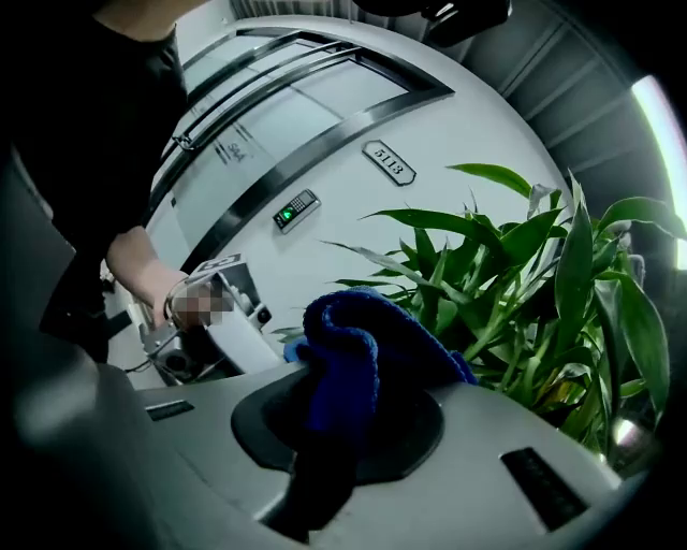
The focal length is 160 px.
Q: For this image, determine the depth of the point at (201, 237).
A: That's 68.6 cm.
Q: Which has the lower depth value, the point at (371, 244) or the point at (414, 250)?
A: Should be the point at (414, 250).
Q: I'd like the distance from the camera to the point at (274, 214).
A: 61.9 cm, roughly.
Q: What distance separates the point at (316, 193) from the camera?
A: 61.5 cm, roughly.
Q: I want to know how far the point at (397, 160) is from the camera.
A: Depth: 60.1 cm.
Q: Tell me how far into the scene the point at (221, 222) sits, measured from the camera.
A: Somewhere near 64.2 cm.
